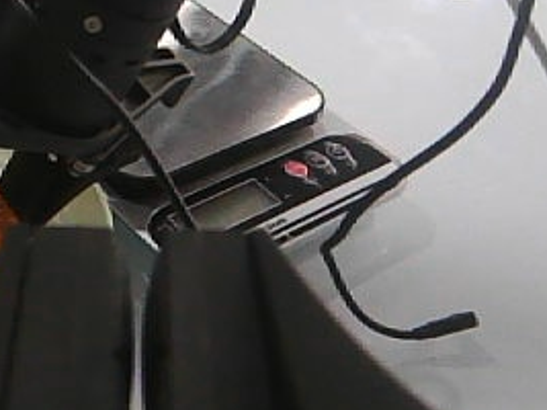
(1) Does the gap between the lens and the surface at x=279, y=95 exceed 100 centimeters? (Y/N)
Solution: N
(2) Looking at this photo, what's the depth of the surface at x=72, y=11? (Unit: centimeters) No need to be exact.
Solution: 32 centimeters
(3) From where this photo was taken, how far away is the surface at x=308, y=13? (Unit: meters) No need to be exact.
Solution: 0.69 meters
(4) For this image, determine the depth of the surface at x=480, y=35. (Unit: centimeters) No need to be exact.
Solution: 69 centimeters
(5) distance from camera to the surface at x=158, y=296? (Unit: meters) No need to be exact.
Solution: 0.10 meters
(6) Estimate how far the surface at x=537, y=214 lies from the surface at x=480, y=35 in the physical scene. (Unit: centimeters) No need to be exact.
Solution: 18 centimeters
